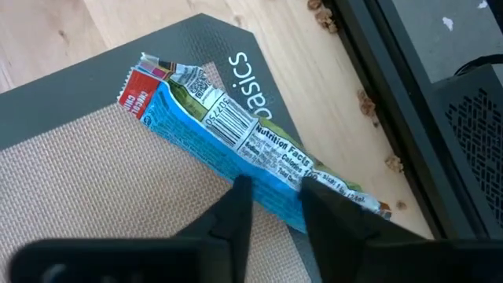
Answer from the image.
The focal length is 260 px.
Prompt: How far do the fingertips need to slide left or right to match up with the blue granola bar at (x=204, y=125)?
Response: left: 2.9 centimetres

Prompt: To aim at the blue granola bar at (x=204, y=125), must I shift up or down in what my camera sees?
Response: up

